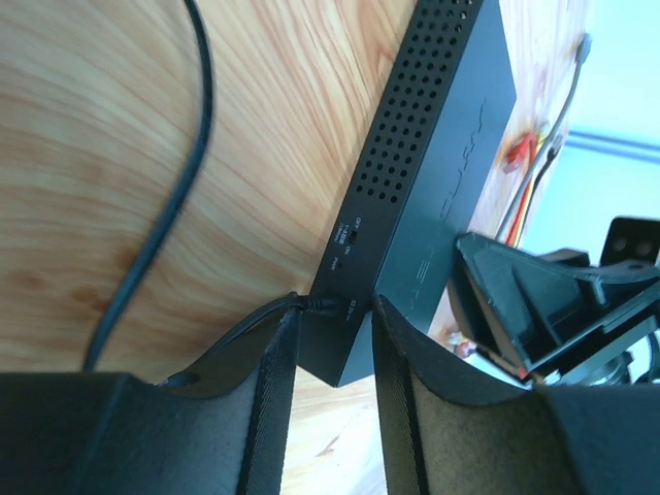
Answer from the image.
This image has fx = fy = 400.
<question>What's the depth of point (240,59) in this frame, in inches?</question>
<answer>roughly 3.8 inches</answer>
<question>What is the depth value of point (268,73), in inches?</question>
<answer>roughly 4.1 inches</answer>
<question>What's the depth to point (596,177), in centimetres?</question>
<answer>roughly 72.5 centimetres</answer>
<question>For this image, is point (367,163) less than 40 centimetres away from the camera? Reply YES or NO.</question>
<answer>YES</answer>
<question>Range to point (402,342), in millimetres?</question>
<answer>roughly 98 millimetres</answer>
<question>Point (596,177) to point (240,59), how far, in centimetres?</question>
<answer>roughly 80.6 centimetres</answer>
